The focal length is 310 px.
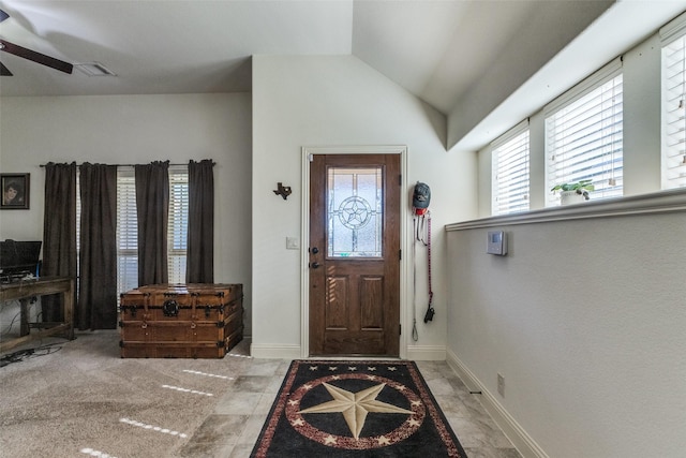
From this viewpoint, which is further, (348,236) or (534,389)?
(348,236)

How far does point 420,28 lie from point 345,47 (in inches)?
37.2

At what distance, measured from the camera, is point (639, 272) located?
1.02 meters

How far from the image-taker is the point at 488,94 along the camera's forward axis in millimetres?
2238

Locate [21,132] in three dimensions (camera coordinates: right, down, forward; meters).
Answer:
(-4.08, -1.23, 3.88)

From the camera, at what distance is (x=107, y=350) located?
3.21 metres

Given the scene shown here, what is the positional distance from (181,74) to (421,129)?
2.69 meters

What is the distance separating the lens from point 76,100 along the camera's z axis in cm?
388

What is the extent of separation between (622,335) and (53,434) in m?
2.98

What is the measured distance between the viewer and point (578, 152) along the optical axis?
1737 mm

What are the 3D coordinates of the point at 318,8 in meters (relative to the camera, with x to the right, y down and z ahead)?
(-0.19, -1.78, 2.46)

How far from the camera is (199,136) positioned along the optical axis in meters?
3.82

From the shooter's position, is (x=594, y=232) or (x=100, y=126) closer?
(x=594, y=232)

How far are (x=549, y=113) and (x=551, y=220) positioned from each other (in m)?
0.97

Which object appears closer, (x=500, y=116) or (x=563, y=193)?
(x=563, y=193)

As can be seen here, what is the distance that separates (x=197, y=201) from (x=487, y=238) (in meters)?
3.18

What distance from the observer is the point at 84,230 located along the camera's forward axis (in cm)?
372

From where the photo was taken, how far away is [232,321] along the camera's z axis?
325cm

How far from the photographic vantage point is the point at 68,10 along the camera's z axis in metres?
2.47

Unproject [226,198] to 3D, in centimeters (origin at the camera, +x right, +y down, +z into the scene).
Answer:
(-144, -37, 378)

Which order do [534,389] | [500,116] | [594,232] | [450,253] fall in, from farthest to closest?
[450,253], [500,116], [534,389], [594,232]

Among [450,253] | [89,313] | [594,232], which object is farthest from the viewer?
[89,313]

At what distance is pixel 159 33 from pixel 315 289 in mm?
2750
